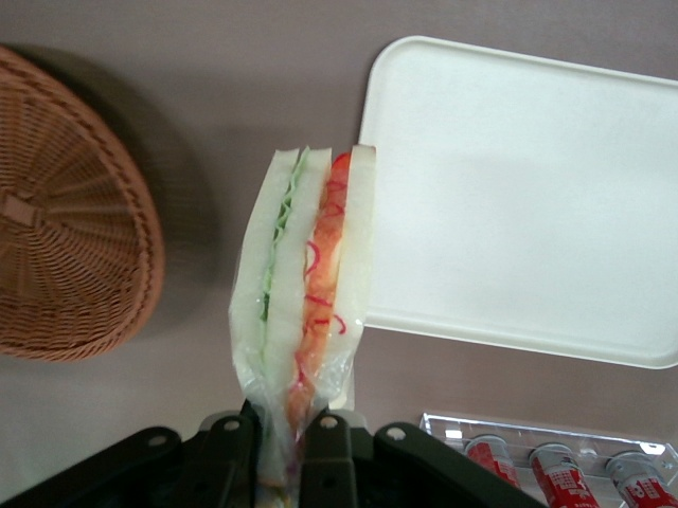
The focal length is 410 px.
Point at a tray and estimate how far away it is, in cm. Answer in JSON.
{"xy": [530, 202], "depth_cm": 36.4}
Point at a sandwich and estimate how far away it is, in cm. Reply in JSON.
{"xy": [305, 307], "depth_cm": 13.8}
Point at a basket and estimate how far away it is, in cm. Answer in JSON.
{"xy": [64, 212], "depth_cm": 37.7}
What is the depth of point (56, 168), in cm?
35.8
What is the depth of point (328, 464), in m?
0.093
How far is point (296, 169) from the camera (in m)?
0.177
